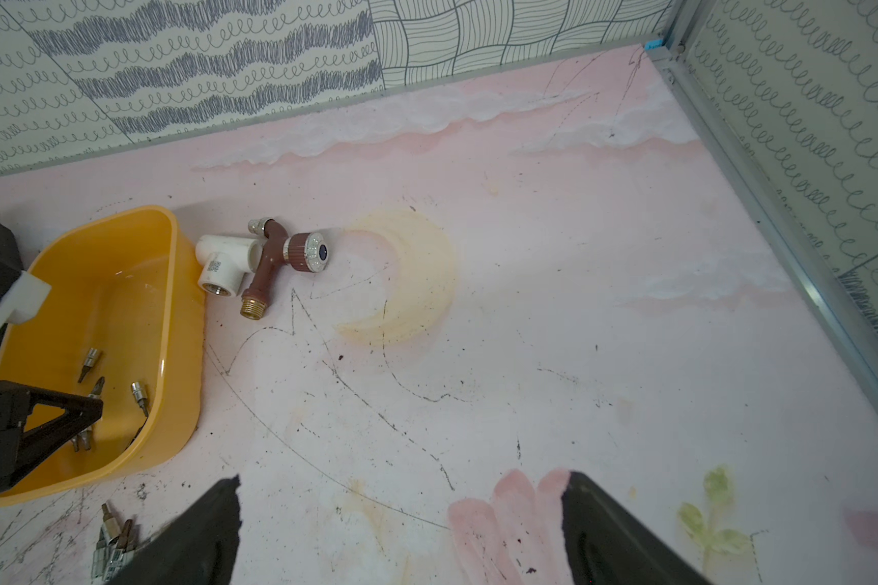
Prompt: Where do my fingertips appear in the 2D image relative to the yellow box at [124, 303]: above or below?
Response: below

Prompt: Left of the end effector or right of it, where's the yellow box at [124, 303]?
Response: left

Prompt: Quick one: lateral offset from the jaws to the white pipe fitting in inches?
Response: 7.0 inches to the left

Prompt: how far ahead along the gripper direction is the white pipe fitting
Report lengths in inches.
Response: about 10.5 inches

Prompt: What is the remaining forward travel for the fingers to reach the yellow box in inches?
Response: about 10.9 inches

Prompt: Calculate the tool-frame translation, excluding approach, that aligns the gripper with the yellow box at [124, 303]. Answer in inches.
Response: 12.2 inches to the left, 3.5 inches down

